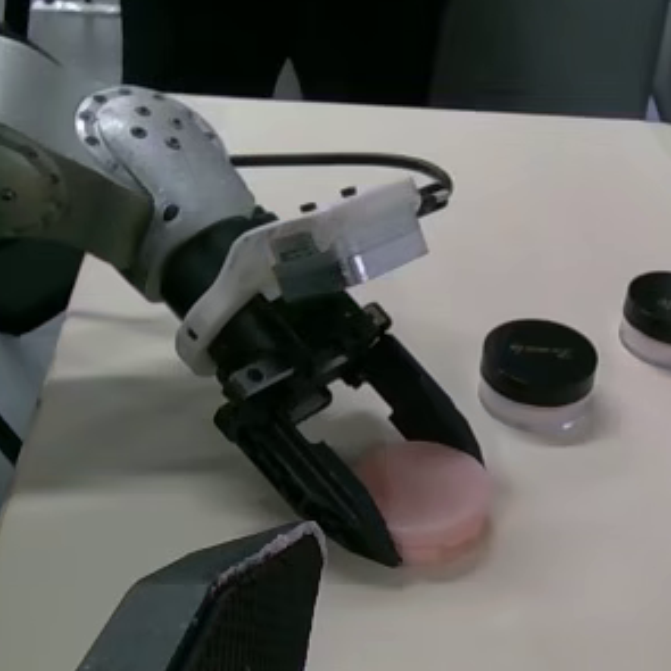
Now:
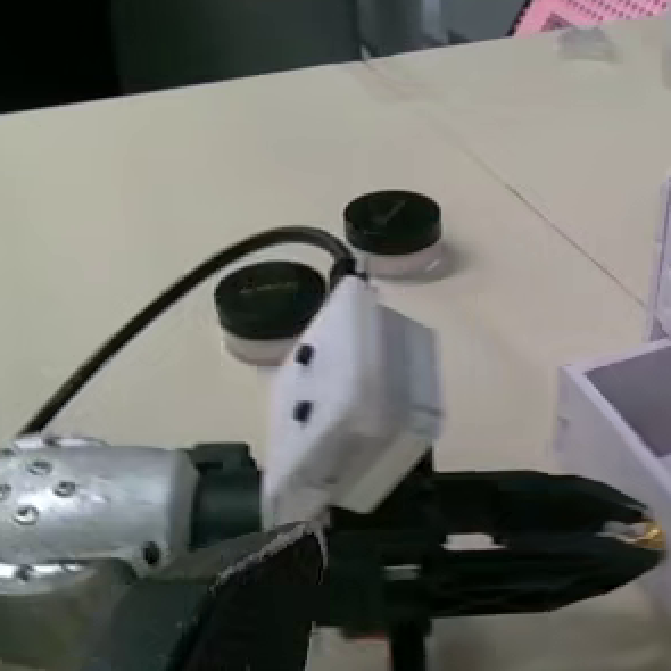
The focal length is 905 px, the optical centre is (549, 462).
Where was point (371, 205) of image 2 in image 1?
[659, 286]
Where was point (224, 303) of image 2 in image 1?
[491, 352]
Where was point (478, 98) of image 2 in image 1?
out of view
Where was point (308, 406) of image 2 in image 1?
moved
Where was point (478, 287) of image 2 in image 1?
out of view
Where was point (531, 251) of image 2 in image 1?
out of view
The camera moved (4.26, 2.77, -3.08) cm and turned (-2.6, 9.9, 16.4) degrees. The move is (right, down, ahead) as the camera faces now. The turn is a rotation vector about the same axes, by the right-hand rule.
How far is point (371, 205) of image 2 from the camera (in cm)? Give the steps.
In image 1: (659, 286)
Lens distortion: small
Without the rotation = (659, 286) rotated by (2.6, -9.9, -16.4) degrees = (444, 242)
Parallax in x = 444 - 371 = 73 px
Pixels from centre = 444 - 549 = -105 px
Depth = (focal length × move right - pixels from centre × move ahead) / parallax = (905 × 4.26 - (-105) × (-3.08)) / 73 = (3855.3 - 323.4) / 73 = 3531.9 / 73 = 48.4 cm
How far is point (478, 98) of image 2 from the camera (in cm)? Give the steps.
In image 1: out of view, so can't triangulate
Estimated depth ≈ 67.3 cm
